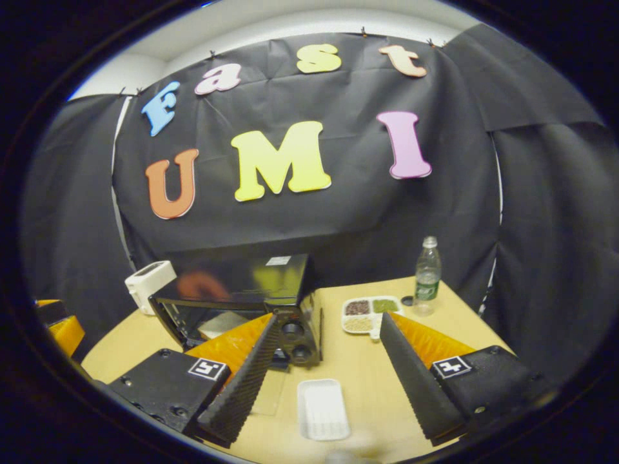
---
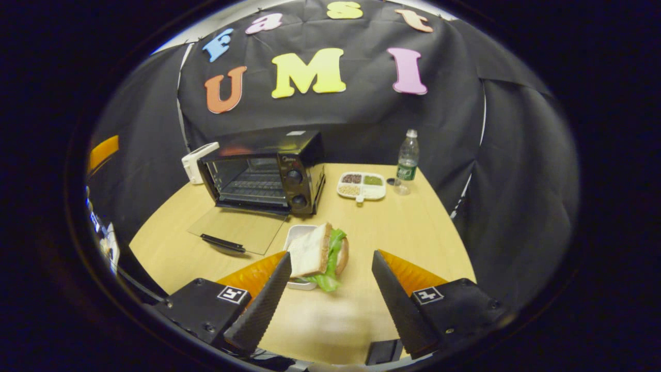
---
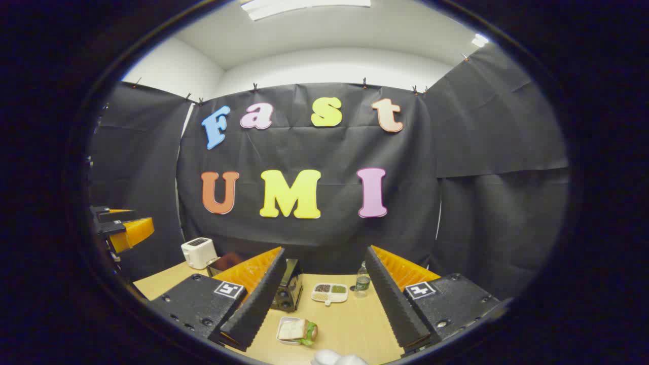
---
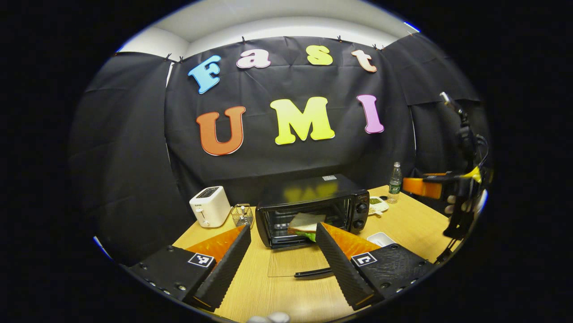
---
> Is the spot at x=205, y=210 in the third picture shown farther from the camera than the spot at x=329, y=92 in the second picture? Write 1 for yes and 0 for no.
1
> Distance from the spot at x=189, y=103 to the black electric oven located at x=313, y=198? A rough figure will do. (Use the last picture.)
88 centimeters
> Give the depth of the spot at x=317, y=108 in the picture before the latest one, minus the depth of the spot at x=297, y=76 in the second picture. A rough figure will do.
32 centimeters
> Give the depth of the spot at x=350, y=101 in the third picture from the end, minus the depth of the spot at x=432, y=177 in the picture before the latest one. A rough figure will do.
-20 centimeters
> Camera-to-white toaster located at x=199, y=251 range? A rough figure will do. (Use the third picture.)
58 centimeters
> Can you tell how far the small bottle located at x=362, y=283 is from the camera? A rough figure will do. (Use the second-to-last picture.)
52 centimeters
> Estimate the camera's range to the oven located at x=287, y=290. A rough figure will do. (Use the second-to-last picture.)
42 centimeters
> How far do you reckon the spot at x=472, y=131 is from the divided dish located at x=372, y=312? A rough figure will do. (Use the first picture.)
80 centimeters
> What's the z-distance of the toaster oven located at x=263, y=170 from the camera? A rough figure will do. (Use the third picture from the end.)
61 centimeters
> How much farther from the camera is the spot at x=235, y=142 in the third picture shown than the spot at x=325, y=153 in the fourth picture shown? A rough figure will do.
12 centimeters
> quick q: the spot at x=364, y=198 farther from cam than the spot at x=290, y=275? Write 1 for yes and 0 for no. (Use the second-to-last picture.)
1
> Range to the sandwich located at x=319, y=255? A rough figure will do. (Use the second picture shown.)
21 centimeters
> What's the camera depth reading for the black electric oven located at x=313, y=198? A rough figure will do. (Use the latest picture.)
37 centimeters
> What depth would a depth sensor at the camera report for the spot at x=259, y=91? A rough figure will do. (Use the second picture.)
57 centimeters
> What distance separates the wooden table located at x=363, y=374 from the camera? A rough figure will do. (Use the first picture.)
29 centimeters
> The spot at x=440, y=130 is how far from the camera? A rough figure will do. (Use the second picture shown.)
56 centimeters
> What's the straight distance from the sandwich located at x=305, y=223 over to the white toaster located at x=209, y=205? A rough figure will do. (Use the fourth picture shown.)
36 centimeters
